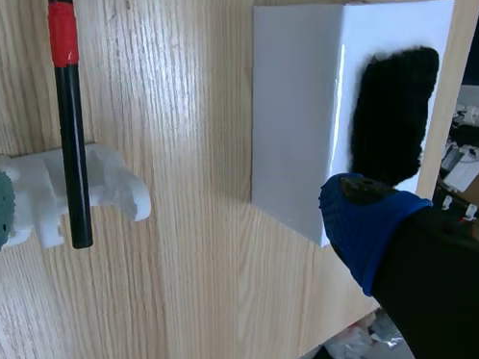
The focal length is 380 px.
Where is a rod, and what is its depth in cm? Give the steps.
Position in the image: (66, 107)
Opposite edges: (56, 97), (79, 95)
Size in pixels = √((79 − 56)² + (97 − 95)²) = 23 px
Real size ≈ 1.1 cm
Distance = focal length × real size / size in pixels = 380 × 1.1 / 23 = 18.2 cm
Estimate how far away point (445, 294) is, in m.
0.07
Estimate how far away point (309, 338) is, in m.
0.44
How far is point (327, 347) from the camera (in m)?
1.51
